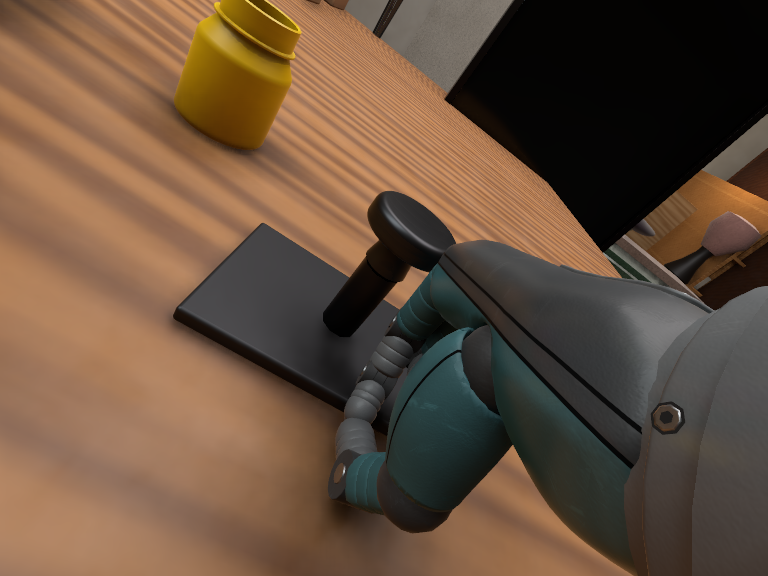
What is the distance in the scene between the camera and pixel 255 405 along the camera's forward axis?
0.15m

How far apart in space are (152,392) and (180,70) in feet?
0.99

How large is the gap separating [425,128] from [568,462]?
2.812 feet

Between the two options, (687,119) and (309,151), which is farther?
(687,119)

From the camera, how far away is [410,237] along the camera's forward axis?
153 mm

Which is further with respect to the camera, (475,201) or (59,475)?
(475,201)

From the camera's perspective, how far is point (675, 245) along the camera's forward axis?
13.036ft

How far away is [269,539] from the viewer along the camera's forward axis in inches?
4.89

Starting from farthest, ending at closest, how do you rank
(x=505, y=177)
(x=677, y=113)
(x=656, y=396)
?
(x=677, y=113), (x=505, y=177), (x=656, y=396)

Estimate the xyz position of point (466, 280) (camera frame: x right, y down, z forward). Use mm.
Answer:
(23, -2, 109)

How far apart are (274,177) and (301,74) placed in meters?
0.33

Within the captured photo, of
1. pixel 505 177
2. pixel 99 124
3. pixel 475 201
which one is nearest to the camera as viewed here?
pixel 99 124

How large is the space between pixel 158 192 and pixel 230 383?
0.12 metres

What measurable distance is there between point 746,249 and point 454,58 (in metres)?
3.47

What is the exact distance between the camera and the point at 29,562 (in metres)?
0.09

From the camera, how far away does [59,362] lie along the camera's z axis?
0.407 ft

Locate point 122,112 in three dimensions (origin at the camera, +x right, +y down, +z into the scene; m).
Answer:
(-0.159, -0.107, 0.237)

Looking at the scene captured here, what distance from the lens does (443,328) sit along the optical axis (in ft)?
0.53

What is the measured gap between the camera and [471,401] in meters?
0.09

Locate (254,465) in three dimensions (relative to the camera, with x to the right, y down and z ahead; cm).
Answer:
(-4.6, 6.3, 13.7)

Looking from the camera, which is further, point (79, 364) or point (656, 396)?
point (79, 364)

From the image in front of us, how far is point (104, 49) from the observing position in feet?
0.91

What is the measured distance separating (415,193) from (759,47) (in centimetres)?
172.7
